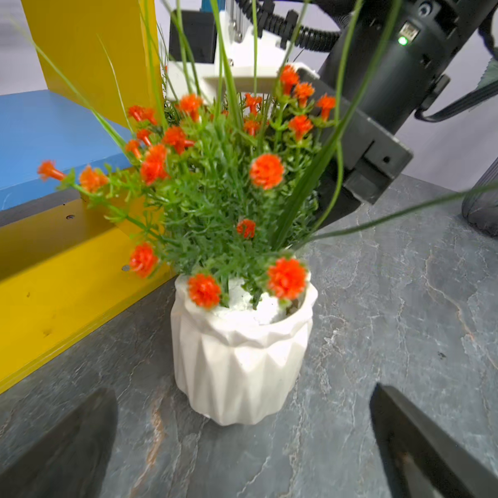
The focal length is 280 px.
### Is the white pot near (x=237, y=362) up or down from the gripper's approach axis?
Down.

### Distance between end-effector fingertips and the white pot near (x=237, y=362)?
52 mm.

